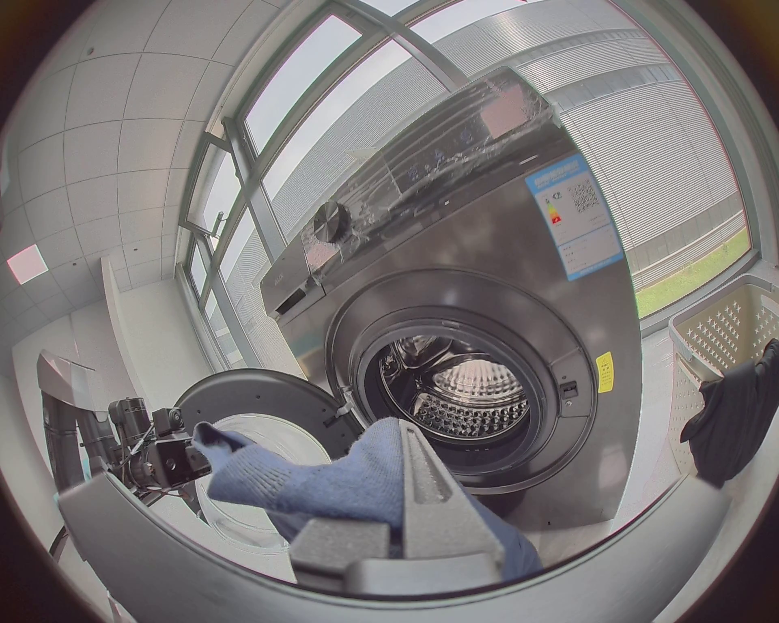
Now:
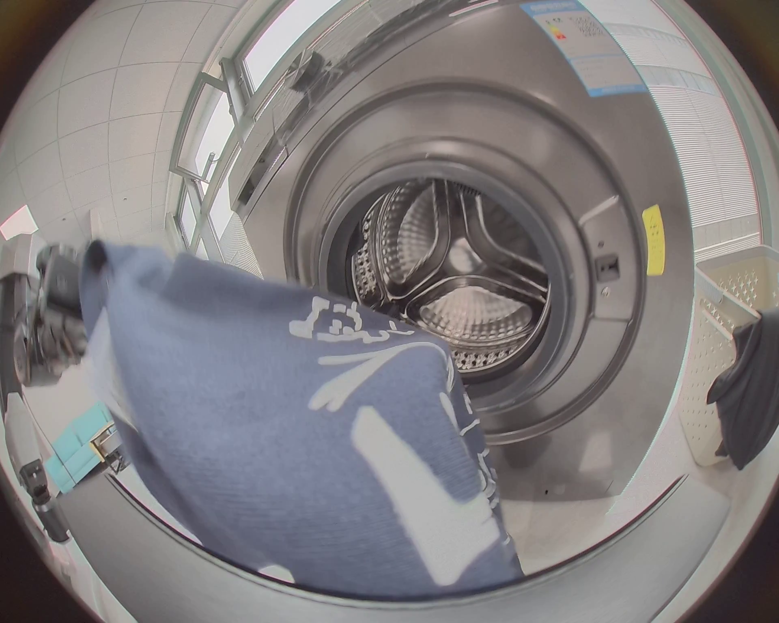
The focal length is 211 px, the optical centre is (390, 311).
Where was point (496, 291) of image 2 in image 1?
[496, 364]
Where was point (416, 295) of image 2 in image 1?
[429, 365]
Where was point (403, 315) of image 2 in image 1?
[418, 381]
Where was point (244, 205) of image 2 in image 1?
[282, 314]
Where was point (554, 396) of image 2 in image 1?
[540, 460]
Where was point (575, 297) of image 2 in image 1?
[545, 407]
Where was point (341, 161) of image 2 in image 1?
[371, 309]
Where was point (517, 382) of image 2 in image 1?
[511, 455]
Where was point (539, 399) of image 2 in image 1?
[529, 464]
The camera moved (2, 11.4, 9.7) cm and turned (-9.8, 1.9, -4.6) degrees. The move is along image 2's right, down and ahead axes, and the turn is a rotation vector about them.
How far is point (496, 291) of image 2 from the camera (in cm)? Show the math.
In image 1: (496, 364)
Lens distortion: too large to triangulate
Estimated depth ≈ 46.0 cm
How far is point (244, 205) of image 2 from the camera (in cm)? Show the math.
In image 1: (282, 314)
Lens distortion: too large to triangulate
Estimated depth ≈ 31.7 cm
